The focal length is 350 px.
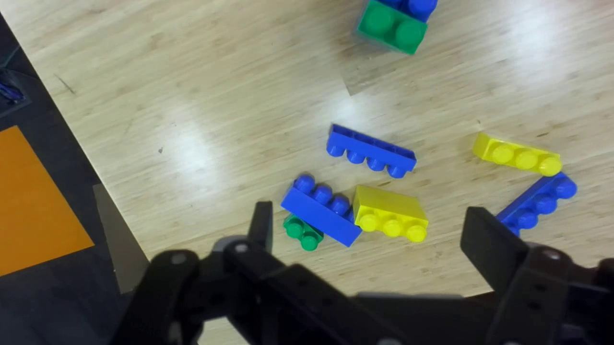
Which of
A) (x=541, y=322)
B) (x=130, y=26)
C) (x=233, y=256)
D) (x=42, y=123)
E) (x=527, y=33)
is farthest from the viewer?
(x=42, y=123)

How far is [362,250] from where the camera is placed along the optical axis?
59.2 centimetres

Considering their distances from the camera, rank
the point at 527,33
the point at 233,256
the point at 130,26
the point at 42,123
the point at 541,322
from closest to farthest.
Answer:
the point at 541,322 < the point at 233,256 < the point at 527,33 < the point at 130,26 < the point at 42,123

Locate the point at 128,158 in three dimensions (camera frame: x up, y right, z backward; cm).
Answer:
(2.6, -29.0, -57.1)

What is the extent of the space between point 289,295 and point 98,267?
1.92 meters

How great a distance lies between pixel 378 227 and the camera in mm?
480

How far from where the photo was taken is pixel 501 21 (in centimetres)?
46.0

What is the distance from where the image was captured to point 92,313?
1.80 m

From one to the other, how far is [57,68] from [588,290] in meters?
0.66

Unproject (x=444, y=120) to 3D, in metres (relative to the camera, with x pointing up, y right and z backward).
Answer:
(0.078, 0.199, -0.508)

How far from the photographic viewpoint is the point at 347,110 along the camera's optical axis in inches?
20.21

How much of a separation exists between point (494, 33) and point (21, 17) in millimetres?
663

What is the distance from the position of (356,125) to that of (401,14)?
20.3 cm

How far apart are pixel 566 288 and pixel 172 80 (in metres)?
0.54

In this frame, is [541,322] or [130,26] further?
[130,26]

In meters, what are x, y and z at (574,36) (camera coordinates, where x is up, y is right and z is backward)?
(0.180, 0.348, -0.458)

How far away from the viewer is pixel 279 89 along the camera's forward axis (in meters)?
0.51

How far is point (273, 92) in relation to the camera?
0.52m

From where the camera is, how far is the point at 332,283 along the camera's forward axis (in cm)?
61.8

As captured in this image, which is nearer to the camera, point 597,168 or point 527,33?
point 527,33

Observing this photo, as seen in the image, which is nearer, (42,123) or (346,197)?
(346,197)

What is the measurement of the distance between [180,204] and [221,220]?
0.07 metres

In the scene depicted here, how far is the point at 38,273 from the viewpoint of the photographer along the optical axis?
5.654 feet
